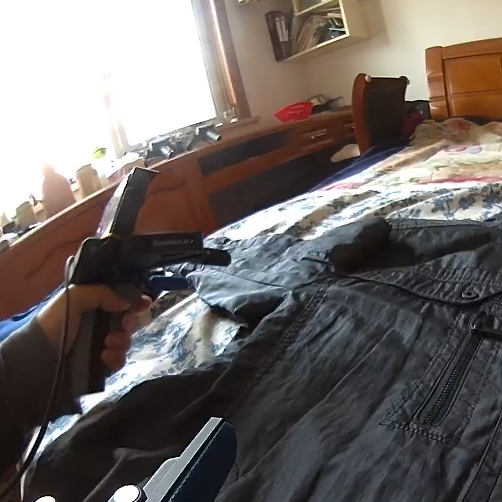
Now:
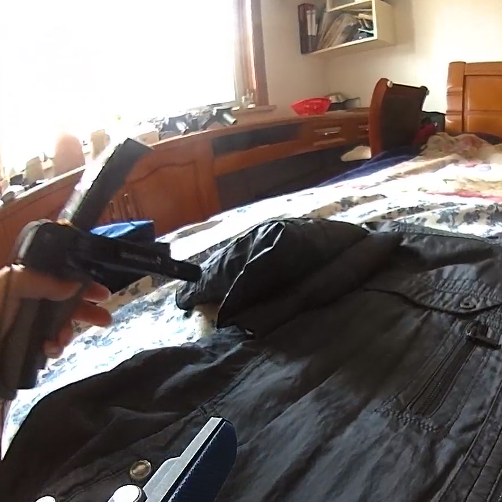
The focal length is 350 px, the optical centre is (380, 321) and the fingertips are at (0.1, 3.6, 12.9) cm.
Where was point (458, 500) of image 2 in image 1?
out of view
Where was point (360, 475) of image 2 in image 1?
[367, 496]
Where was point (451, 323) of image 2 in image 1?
[454, 317]
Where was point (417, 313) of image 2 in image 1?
[417, 306]
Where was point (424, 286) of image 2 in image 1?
[422, 277]
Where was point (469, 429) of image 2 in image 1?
[481, 433]
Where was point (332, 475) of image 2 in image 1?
[338, 498]
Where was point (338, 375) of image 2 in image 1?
[339, 389]
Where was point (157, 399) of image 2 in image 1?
[161, 435]
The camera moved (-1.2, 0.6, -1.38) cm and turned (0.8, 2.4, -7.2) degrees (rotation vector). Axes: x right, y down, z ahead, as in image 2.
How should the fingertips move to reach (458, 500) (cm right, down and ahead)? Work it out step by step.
Match in image 1: out of view, so can't triangulate
Estimated depth ≈ 13.8 cm
Right of the camera ≈ 3.5 cm
Down from the camera ≈ 7.9 cm
Offset = (right, down, depth) - fingertips = (3.5, 7.9, 13.8) - (0.1, 3.6, 12.9) = (3.4, 4.3, 0.9) cm
If I closed now, would that point be between the fingertips? no
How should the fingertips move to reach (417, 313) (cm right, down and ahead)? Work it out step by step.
Match in image 1: (417, 306)
Lens distortion: small
Without the rotation = (417, 306) rotated by (-0.8, -2.4, 7.2) degrees = (404, 315)
Parallax in x = 404 - 417 = -13 px
Pixels from centre = 404 - 380 = 24 px
Depth = (focal length × move right - pixels from centre × move ahead) / parallax = (350 × (-1.2) - 24 × (-1.38)) / (-13) = (-420 - (-33.12)) / (-13) = -386.88 / (-13) = 29.8 cm
Right of the camera = (x - centre x) × depth / focal length = (417 - 380) × 29.8 / 350 = 3.2 cm
Down from the camera = (y - centre y) × depth / focal length = (313 - 321) × 29.8 / 350 = -0.7 cm
Offset = (right, down, depth) - fingertips = (3.2, -0.7, 29.8) - (0.1, 3.6, 12.9) = (3.1, -4.3, 16.9) cm
If I closed now, would that point be between the fingertips? no
